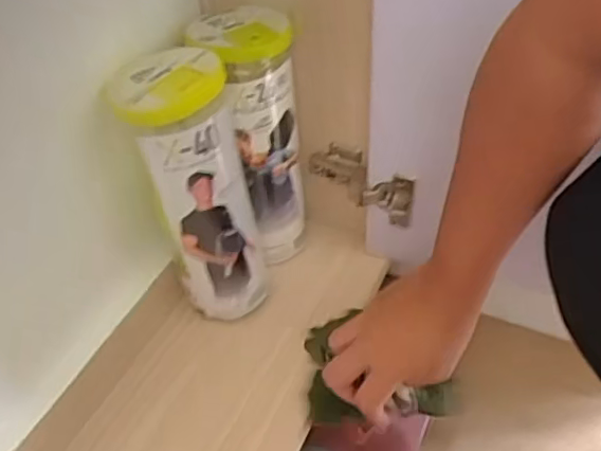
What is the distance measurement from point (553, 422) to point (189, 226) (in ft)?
1.302

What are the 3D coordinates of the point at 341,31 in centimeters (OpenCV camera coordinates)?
(3.4, -16.1, 52.0)

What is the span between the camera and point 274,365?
20.77 inches

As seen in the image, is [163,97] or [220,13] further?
[220,13]

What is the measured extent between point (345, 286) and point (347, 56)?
21.0 cm

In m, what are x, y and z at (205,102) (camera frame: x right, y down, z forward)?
(-0.063, -0.082, 0.416)

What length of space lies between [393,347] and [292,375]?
115 millimetres

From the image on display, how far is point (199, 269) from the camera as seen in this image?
1.699 ft

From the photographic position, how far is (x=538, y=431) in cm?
59.6

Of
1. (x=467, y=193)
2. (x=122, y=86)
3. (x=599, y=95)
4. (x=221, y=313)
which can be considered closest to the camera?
(x=599, y=95)

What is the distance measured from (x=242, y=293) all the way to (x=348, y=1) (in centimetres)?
25.7

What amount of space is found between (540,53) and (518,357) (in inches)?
16.21

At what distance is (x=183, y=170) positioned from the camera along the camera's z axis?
0.442 meters

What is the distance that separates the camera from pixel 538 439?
1.940 feet

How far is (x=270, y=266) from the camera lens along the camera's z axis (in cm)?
60.8

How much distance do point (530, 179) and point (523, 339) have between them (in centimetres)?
33.7

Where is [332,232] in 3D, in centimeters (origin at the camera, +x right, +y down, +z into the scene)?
(3.3, 0.7, 64.3)

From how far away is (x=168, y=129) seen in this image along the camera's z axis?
0.415 meters

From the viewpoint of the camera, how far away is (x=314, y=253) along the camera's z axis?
624mm

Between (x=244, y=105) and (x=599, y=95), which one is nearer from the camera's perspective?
(x=599, y=95)

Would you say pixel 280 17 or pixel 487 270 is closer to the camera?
pixel 487 270

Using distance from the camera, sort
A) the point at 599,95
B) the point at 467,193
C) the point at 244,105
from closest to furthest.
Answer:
the point at 599,95 → the point at 467,193 → the point at 244,105

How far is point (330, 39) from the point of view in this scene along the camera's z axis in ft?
1.725
